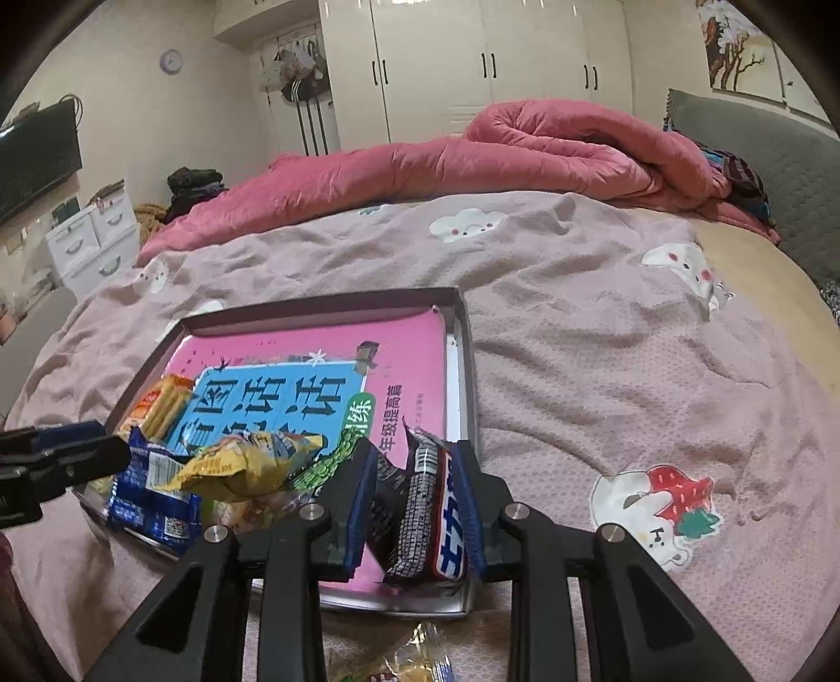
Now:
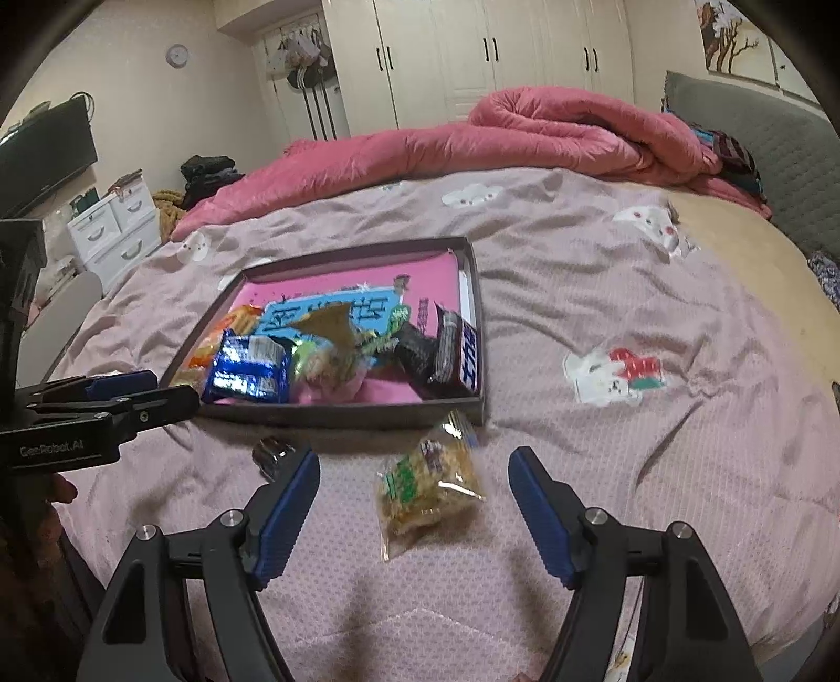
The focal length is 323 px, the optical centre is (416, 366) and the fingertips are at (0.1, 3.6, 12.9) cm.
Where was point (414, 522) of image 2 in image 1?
out of view
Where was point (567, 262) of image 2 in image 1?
[597, 331]
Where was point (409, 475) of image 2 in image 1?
out of view
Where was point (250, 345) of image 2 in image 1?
[150, 466]
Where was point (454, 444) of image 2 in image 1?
[418, 674]
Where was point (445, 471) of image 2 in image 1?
out of view
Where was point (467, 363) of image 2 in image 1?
[449, 537]
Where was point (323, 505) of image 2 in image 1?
out of view
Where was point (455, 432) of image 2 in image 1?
[422, 662]
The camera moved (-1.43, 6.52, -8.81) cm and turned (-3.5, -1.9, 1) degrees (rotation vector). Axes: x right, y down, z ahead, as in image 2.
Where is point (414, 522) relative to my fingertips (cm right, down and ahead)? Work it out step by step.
In image 1: out of view, so can't triangulate
Depth: about 14.9 cm
Right of the camera: about -0.1 cm
Down from the camera: about 7.8 cm
From the fingertips = (right, down, depth) - fingertips = (-0.1, 7.8, 14.9) - (0.1, 3.6, 12.9) = (-0.2, 4.2, 2.0) cm
Between the fingers? no
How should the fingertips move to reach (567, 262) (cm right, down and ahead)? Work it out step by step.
In image 1: (597, 331)
Lens distortion: large, but it has little effect on this depth
Without the rotation = (597, 331) rotated by (3.5, 1.9, -1) degrees = (612, 307)
Parallax in x = 612 - 567 = 45 px
Pixels from centre = 612 - 416 = 196 px
Depth = (focal length * move right - pixels from centre * move ahead) / parallax = (323 * (-1.43) - 196 * (-8.81)) / 45 = (-461.89 - (-1726.76)) / 45 = 1264.87 / 45 = 28.1 cm
Right of the camera: about 14.8 cm
Down from the camera: about -10.3 cm
From the fingertips = (right, down, depth) - fingertips = (14.8, -10.3, 28.1) - (0.1, 3.6, 12.9) = (14.7, -13.9, 15.2) cm
Between the fingers? no
